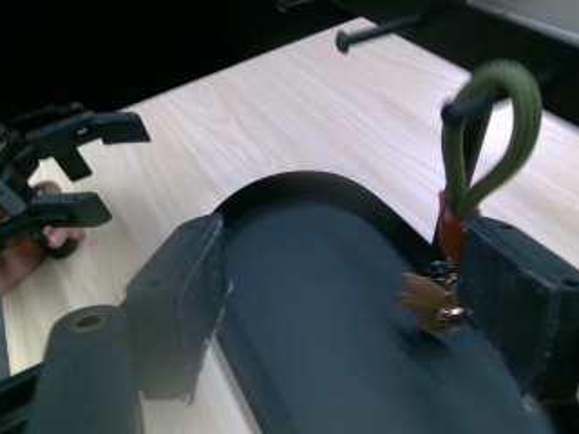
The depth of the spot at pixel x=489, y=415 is 8.7 inches.
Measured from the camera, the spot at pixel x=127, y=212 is 14.5 inches away.
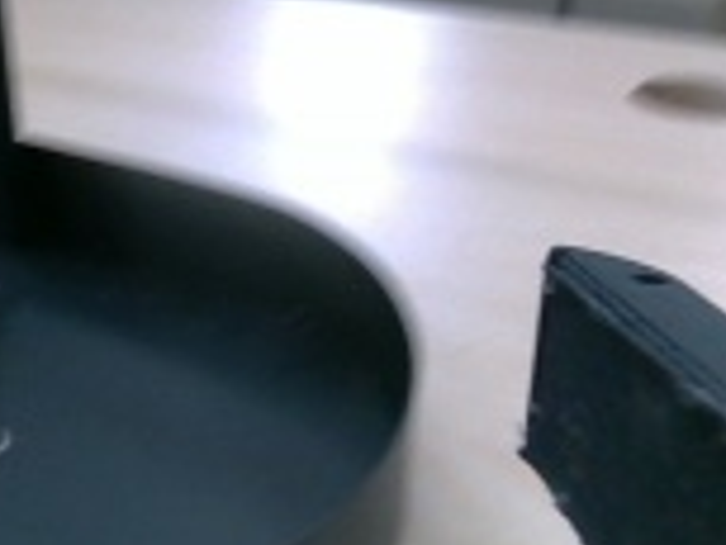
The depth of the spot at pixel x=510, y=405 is 9.7 inches.
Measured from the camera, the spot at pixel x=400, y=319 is 8.2 inches away.
